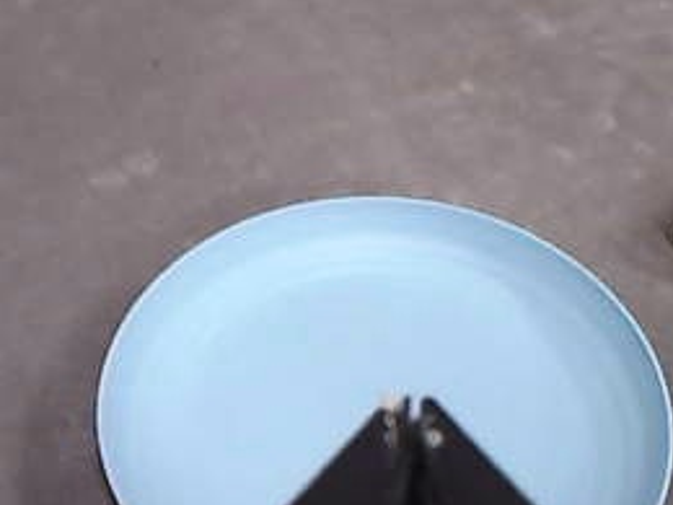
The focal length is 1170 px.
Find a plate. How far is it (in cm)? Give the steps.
Pixel: (319, 309)
Opposite edges: (95, 396), (665, 378)
Apparent size = √((665 - 95)² + (396 - 378)²) = 570 px
Physical size ≈ 20.8 cm
Depth = focal length × physical size / apparent size = 1170 × 20.8 / 570 = 42.7 cm
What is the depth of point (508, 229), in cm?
48.3
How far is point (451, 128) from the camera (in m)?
0.573
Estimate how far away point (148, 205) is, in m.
0.514
